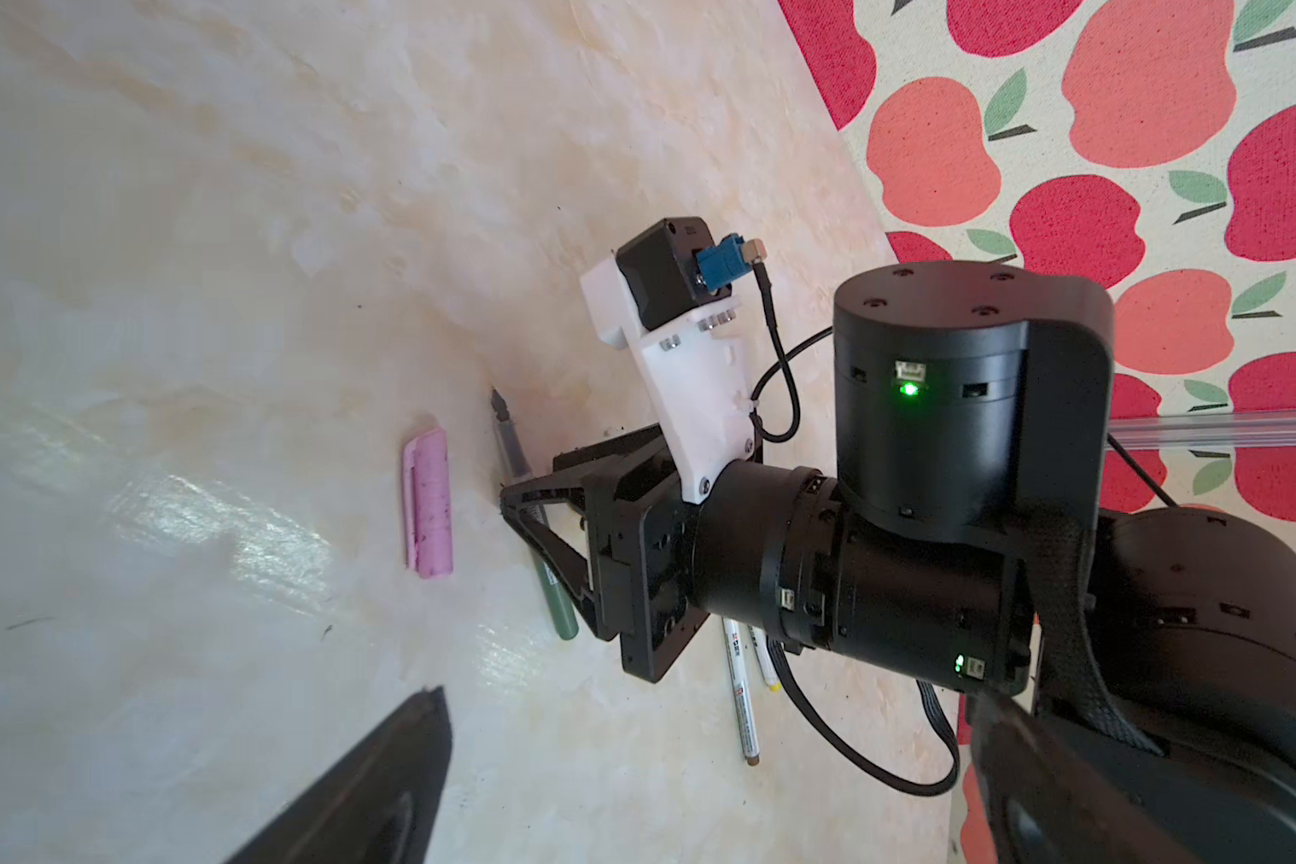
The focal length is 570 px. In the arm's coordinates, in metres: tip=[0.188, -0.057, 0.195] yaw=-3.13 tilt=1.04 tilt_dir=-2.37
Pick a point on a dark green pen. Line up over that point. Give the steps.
Dark green pen: at (513, 458)
Where the gripper would land: (303, 598)
Error right in the picture ≈ 0.082 m
Error up in the picture ≈ 0.051 m
Picture right, in the arm's axes = (cos(yaw), sin(yaw)) = (cos(-3.13), sin(-3.13)) = (-1.000, -0.012)
Picture up, in the arm's axes = (-sin(yaw), cos(yaw)) = (0.012, -1.000)
Move = error right × picture right + error up × picture up = 0.082 × (-1.000, -0.012) + 0.051 × (0.012, -1.000) = (-0.081, -0.052) m
Goal = tip + move = (0.188, -0.057) + (-0.081, -0.052) = (0.107, -0.109) m
Distance to move = √((-0.081)² + (-0.052)²) = 0.096 m
Lined up to begin with (within 0.02 m)? 0.096 ≥ 0.02, so no
